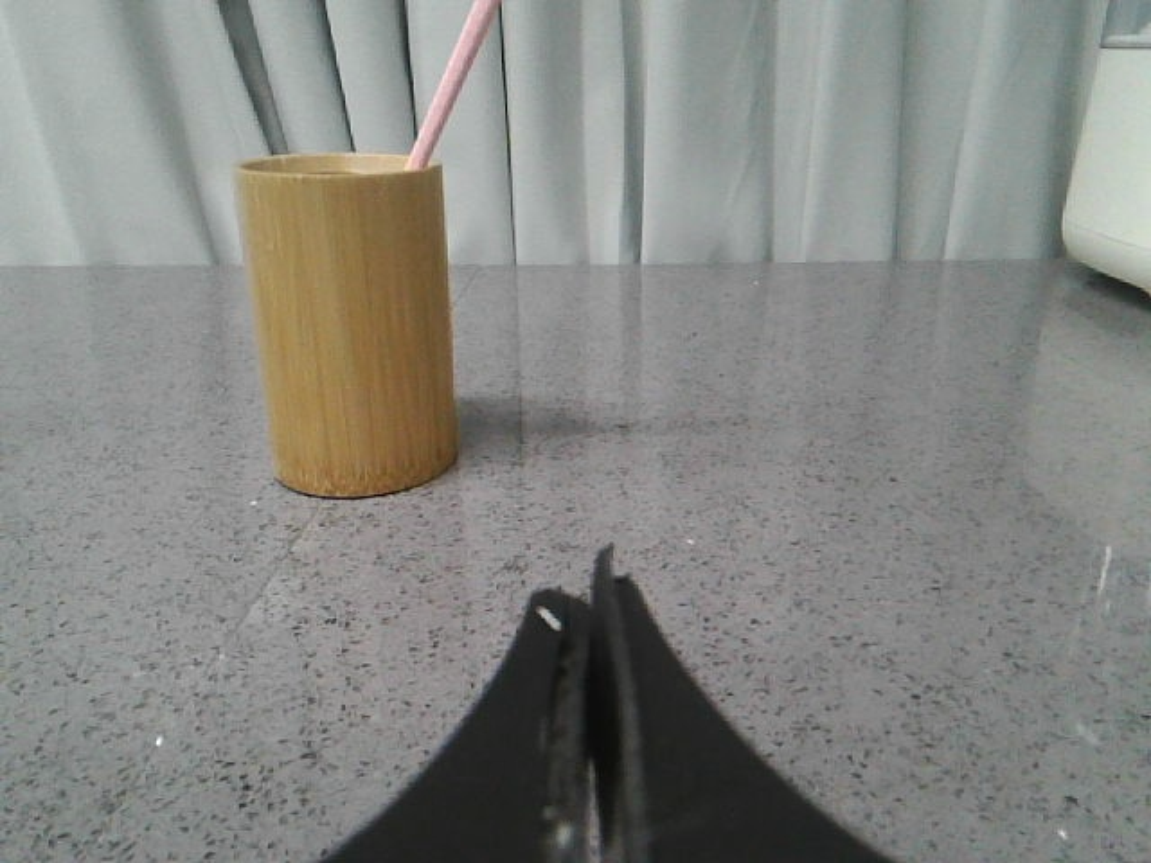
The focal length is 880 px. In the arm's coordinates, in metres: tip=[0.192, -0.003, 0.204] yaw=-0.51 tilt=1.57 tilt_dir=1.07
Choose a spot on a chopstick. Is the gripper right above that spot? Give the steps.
Chopstick: pixel (454, 80)
Going straight down, the gripper lands: below the image
Error right in the image ≈ -0.044 m
Error up in the image ≈ 0.251 m
Image right, in the arm's axes = (cos(yaw), sin(yaw)) = (cos(-0.51), sin(-0.51)) = (0.873, -0.488)
Image up, in the arm's axes = (-sin(yaw), cos(yaw)) = (0.488, 0.873)
Move = error right × image right + error up × image up = -0.044 × (0.873, -0.488) + 0.251 × (0.488, 0.873) = (0.084, 0.241) m
Goal = tip + move = (0.192, -0.003) + (0.084, 0.241) = (0.276, 0.238) m
Length of the move = √(0.084² + 0.241²) = 0.255 m
Lined up (within 0.02 m)? 0.255 ≥ 0.02, so no
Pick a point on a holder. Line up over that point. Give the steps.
Holder: pixel (353, 320)
Going straight down, the gripper lands: below the image
Error right in the image ≈ -0.089 m
Error up in the image ≈ 0.229 m
Image right, in the arm's axes = (cos(yaw), sin(yaw)) = (cos(-0.51), sin(-0.51)) = (0.873, -0.488)
Image up, in the arm's axes = (-sin(yaw), cos(yaw)) = (0.488, 0.873)
Move = error right × image right + error up × image up = -0.089 × (0.873, -0.488) + 0.229 × (0.488, 0.873) = (0.034, 0.243) m
Goal = tip + move = (0.192, -0.003) + (0.034, 0.243) = (0.226, 0.240) m
Length of the move = √(0.034² + 0.243²) = 0.245 m
Lined up before moving (within 0.02 m)? 0.245 ≥ 0.02, so no
